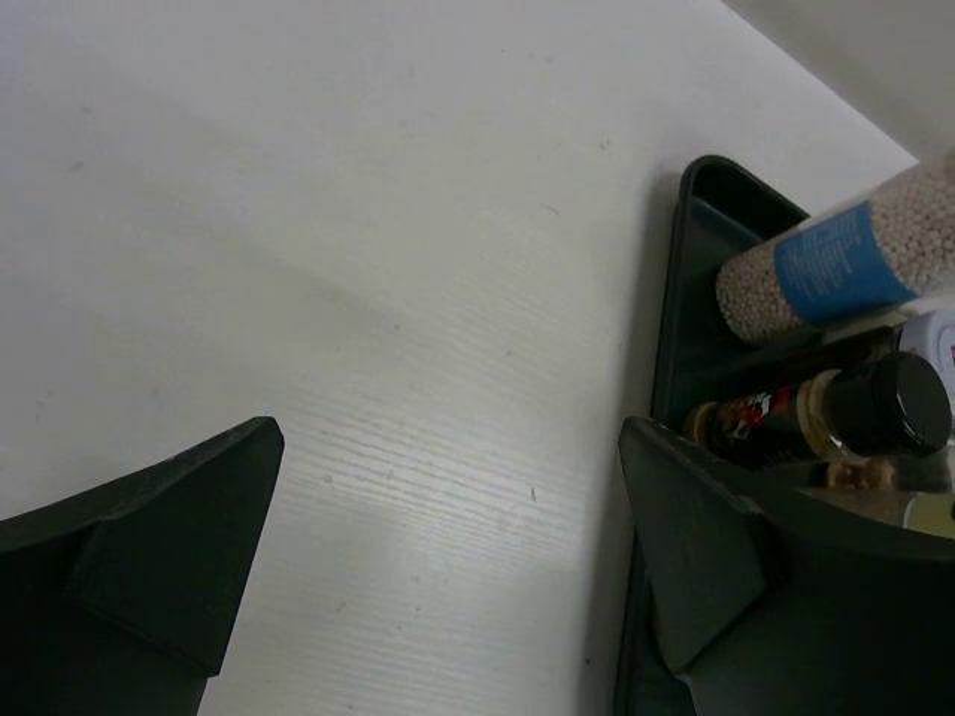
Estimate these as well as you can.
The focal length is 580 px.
1. If I wanted my jaws lined up with the round black cap, how far would I slide sideways? [inches] Roughly is fine. Return JSON. Use signs: + is right.
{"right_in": 6}
2. Would you say the black tray near (x=727, y=212) is less than 6 inches from the gripper's fingertips? Return JSON.
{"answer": false}
